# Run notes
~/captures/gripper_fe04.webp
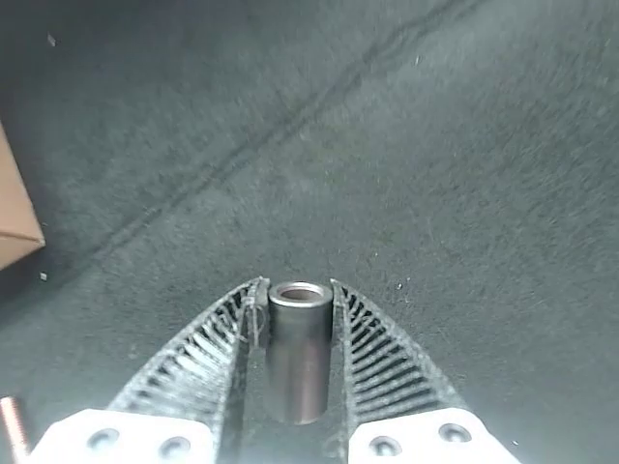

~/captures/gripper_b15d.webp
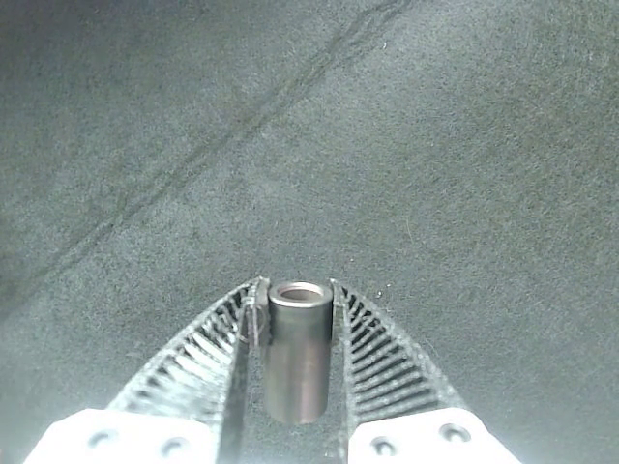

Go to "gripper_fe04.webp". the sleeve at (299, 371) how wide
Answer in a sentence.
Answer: I'd put it at 1.8 centimetres.
